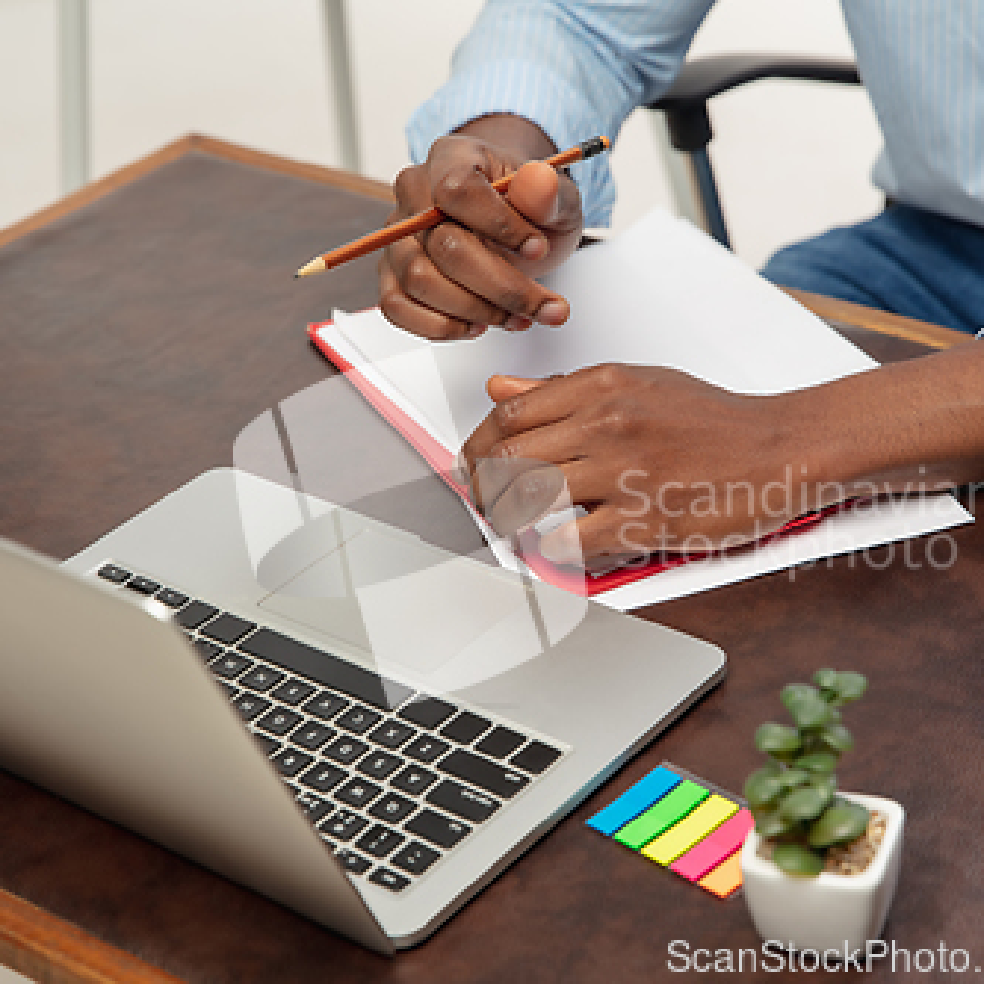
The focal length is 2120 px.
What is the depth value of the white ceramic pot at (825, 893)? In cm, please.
83.3 centimeters.

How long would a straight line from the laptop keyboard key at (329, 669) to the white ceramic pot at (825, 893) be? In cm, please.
27.5 centimeters.

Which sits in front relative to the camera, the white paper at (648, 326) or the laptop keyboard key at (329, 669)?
The laptop keyboard key.

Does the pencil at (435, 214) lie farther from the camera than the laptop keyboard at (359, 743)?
Yes.

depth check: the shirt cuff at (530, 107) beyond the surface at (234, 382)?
Yes.

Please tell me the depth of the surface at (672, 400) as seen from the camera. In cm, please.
111.0 centimeters.

